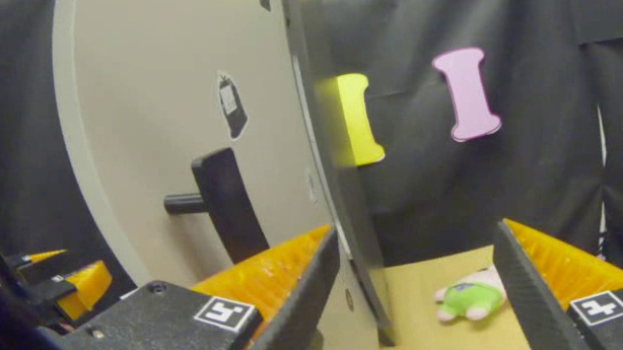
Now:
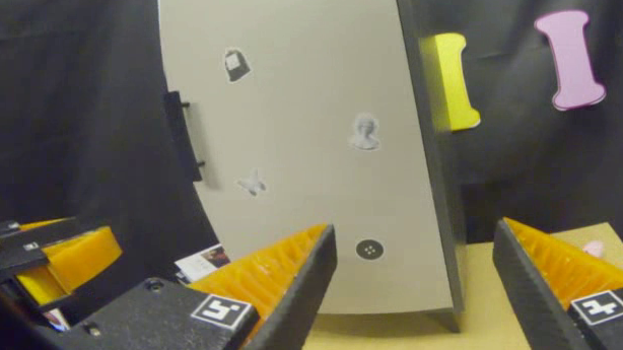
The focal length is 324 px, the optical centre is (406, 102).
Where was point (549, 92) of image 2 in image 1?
[448, 126]
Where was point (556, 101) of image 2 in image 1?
[454, 134]
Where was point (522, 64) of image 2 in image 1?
[421, 100]
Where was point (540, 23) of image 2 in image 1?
[437, 62]
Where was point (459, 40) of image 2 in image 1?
[361, 80]
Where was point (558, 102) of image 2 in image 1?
[456, 135]
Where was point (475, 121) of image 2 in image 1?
[379, 155]
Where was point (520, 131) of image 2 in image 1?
[422, 162]
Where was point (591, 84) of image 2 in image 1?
[487, 116]
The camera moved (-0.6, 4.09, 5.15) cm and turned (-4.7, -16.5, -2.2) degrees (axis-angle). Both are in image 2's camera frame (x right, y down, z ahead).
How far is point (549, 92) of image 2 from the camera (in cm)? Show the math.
Match in image 1: (448, 126)
Lens distortion: too large to triangulate
Depth: about 82.5 cm
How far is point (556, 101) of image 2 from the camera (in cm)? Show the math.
Match in image 1: (454, 134)
Lens distortion: too large to triangulate
Depth: about 82.1 cm
